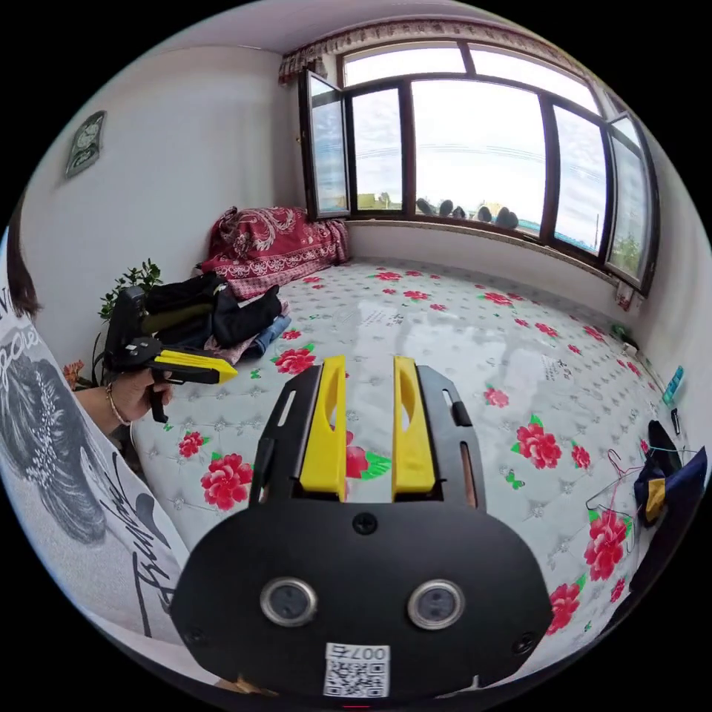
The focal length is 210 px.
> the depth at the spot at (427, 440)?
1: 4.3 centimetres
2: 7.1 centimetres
2
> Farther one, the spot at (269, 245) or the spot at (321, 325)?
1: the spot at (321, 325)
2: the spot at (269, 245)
2
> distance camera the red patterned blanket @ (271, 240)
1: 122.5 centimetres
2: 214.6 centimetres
1
